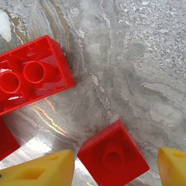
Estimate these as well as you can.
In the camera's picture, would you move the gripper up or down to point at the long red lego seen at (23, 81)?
up

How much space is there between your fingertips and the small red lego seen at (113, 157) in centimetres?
0.3

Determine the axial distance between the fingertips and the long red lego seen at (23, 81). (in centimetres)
1.8

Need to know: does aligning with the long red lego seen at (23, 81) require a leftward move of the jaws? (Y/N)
Y

